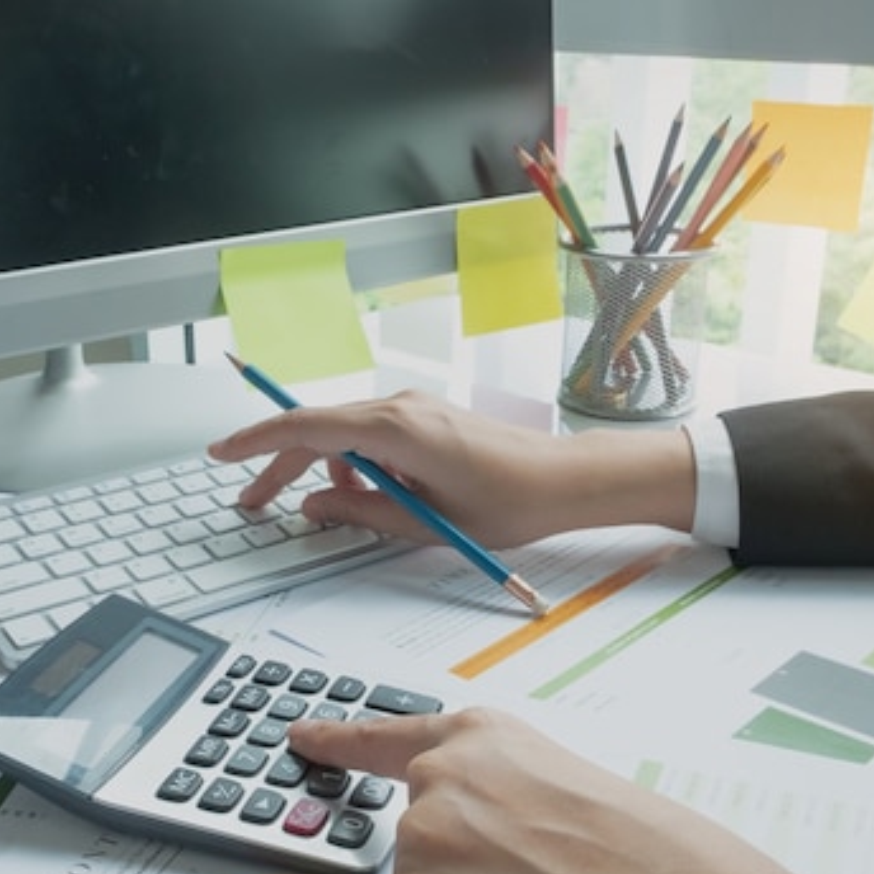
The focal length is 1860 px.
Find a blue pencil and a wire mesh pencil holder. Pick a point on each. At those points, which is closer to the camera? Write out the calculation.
Blue pencil: pixel (410, 501), depth ~ 80.1 cm
Wire mesh pencil holder: pixel (628, 331), depth ~ 94.4 cm
Depths: 80.1 < 94.4
Closer: blue pencil
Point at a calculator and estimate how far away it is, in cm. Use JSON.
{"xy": [191, 743], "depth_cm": 65.2}
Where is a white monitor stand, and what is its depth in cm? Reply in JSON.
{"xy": [85, 420], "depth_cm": 92.4}
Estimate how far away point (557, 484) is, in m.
0.81
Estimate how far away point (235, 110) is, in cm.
86.6
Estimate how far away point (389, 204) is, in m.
0.94
